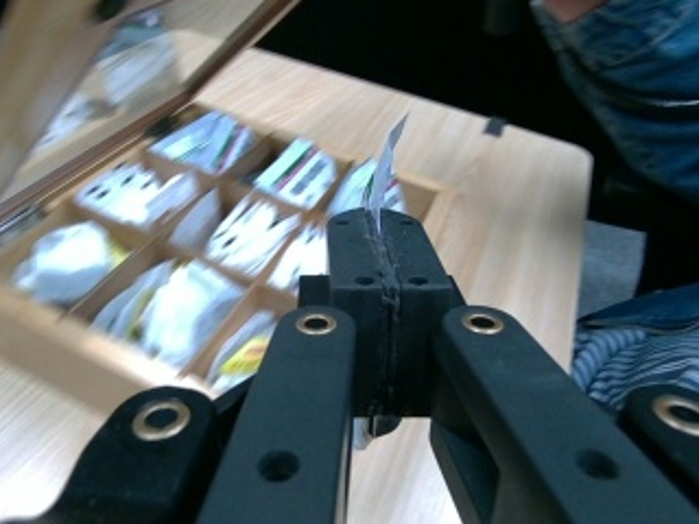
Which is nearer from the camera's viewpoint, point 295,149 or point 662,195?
point 295,149

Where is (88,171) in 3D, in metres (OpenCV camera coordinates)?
(-0.172, -0.060, 0.304)

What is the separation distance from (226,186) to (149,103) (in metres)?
0.083

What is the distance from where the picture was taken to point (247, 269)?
0.874 ft

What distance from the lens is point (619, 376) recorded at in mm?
330

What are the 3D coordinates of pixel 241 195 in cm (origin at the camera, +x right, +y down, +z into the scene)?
(-7.3, -4.5, 31.7)

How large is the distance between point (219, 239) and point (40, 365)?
0.120 metres

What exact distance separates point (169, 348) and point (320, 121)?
0.379m

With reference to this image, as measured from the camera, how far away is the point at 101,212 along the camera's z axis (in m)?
0.279

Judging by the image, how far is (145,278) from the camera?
25.1 cm

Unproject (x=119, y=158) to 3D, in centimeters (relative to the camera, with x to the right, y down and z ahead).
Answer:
(-16.1, -7.3, 32.5)

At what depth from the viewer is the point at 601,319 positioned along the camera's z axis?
408 mm

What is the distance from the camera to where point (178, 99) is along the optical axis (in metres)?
0.359

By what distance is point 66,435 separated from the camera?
25.6 centimetres

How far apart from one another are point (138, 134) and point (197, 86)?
59mm

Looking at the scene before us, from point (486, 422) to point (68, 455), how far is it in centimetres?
26.5

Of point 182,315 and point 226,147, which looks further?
point 226,147

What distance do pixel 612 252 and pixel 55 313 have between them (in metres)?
1.473

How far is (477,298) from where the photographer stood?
0.376 metres

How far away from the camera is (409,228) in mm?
124

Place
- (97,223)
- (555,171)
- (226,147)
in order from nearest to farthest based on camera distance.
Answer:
1. (97,223)
2. (226,147)
3. (555,171)

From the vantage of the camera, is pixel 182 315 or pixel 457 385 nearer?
pixel 457 385

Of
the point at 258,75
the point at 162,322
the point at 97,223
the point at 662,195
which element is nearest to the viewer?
the point at 162,322
